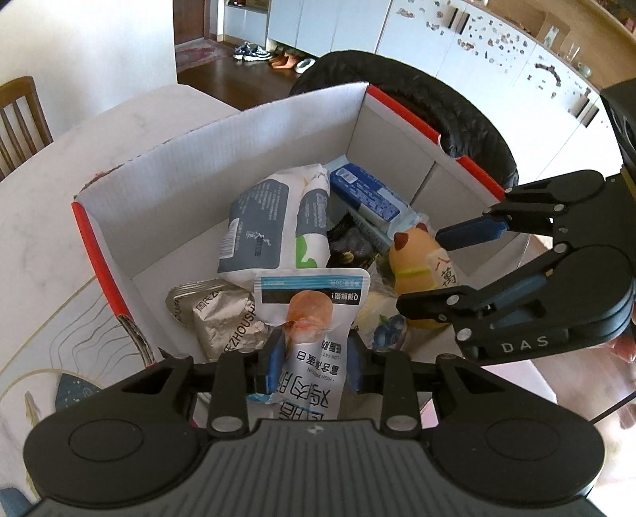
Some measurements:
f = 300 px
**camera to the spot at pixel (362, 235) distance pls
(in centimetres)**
Looks like 25.3 cm.

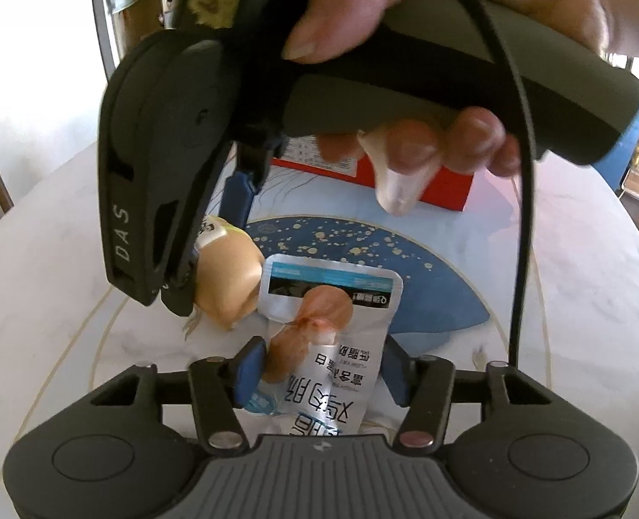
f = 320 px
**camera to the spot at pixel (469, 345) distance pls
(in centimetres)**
Looks like 16.0 cm.

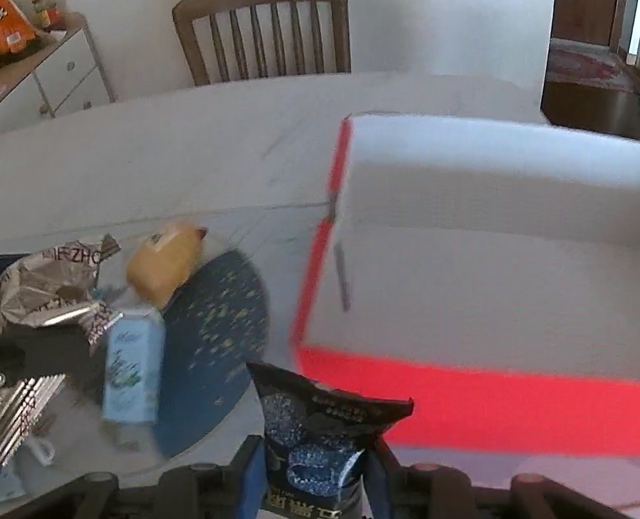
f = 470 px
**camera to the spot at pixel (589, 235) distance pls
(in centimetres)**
Looks like 37.0 cm.

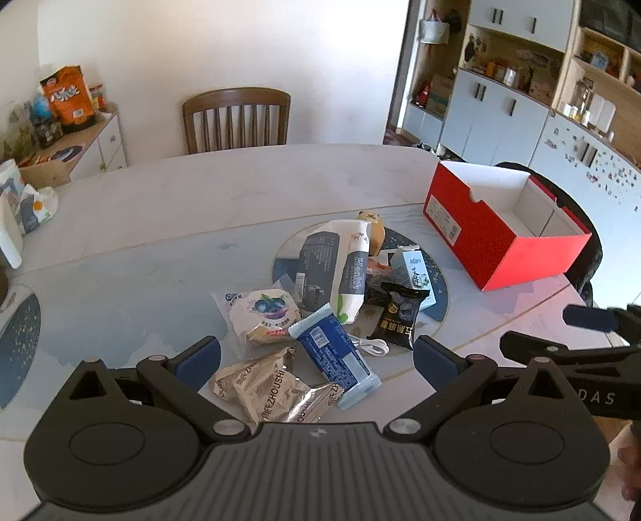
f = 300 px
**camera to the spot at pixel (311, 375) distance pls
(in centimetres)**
Looks like 27.9 cm.

